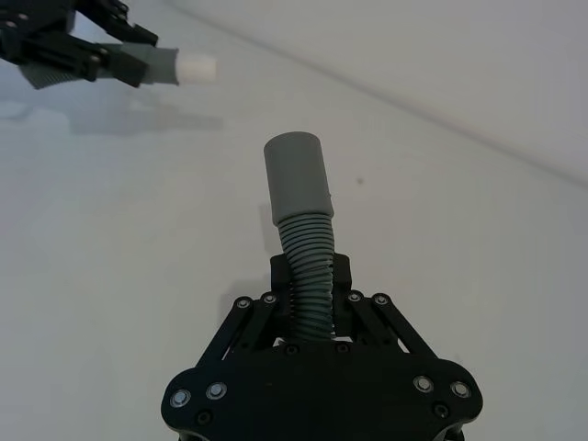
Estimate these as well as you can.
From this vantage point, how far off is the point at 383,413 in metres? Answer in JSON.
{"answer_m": 0.10}
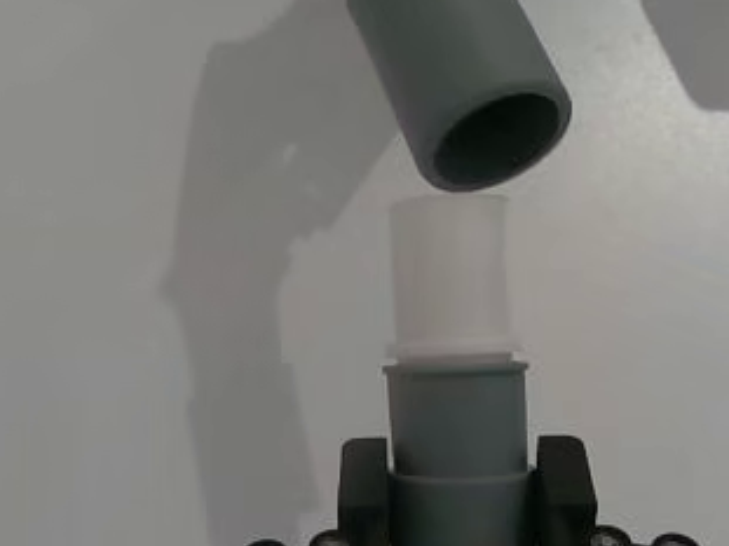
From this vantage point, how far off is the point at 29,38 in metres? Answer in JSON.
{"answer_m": 0.28}
